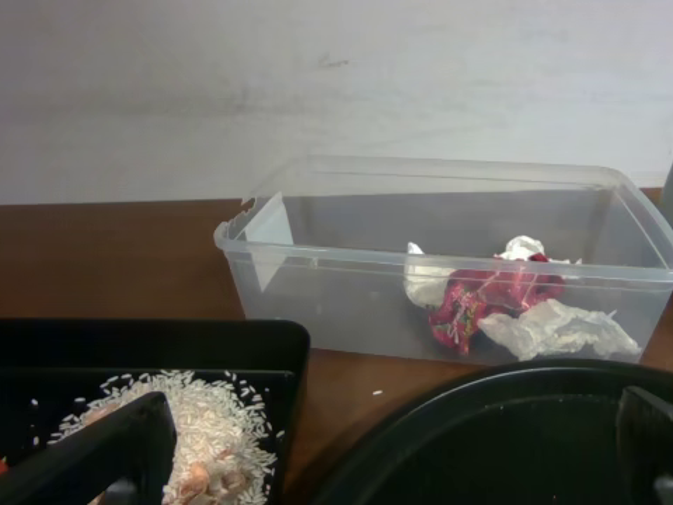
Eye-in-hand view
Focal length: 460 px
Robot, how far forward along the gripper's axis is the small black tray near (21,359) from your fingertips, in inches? 7.5 inches
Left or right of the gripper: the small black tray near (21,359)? Left
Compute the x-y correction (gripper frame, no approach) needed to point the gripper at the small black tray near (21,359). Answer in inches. Left: 10.8 inches, then down: 5.6 inches
